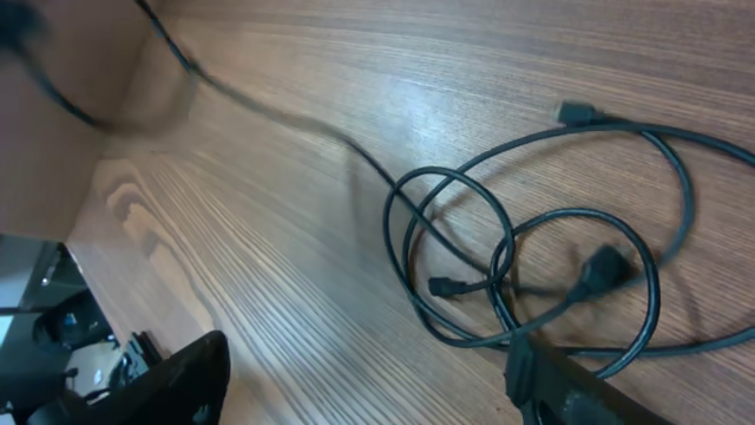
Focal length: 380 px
Does the end effector have to travel left to line up with the plug near (606,267)?
no
Tell me the along-axis distance from the gripper's tips to the plug near (606,267).
roughly 14.1 cm
